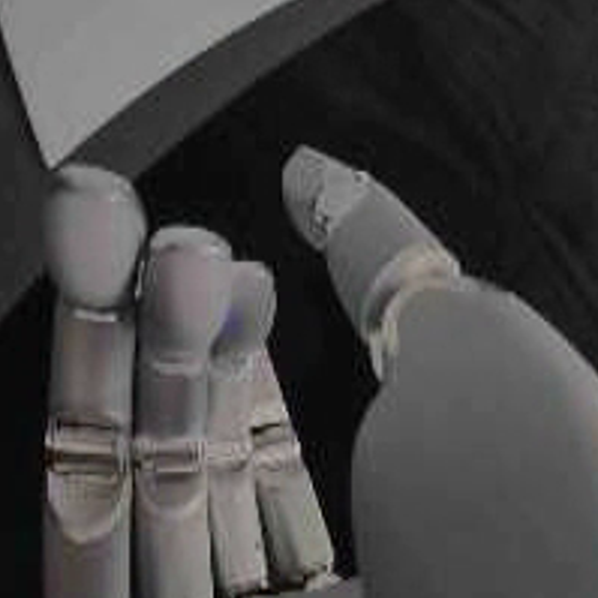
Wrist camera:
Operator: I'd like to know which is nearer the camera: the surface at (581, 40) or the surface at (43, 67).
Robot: the surface at (43, 67)
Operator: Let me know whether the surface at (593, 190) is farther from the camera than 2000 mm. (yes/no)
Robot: no
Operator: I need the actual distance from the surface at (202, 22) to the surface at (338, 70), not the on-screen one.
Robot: about 762 mm
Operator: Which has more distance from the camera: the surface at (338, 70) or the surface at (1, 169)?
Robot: the surface at (338, 70)
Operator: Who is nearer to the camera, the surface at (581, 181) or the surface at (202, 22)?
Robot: the surface at (202, 22)
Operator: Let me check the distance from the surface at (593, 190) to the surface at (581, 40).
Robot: about 794 mm
